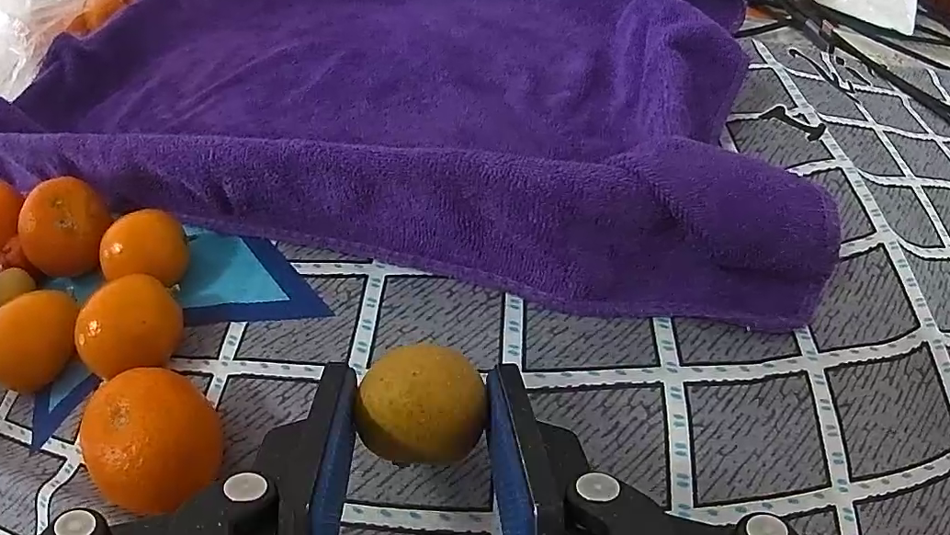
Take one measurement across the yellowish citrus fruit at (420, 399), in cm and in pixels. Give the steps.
Physical span ≈ 2.4 cm
Edge pixels: (420, 343), (420, 464)
Span in pixels = 464 − 343 = 121 px
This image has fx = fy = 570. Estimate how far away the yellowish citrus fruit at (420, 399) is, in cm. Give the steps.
Depth = focal length × physical span ÷ span in pixels = 570 × 2.4 ÷ 121 = 11.3 cm
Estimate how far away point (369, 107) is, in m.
0.240
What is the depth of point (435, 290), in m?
0.169
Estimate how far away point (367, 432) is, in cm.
10.7
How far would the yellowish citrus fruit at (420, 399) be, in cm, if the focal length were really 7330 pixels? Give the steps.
Depth = focal length × physical span ÷ span in pixels = 7330 × 2.4 ÷ 121 = 145.4 cm
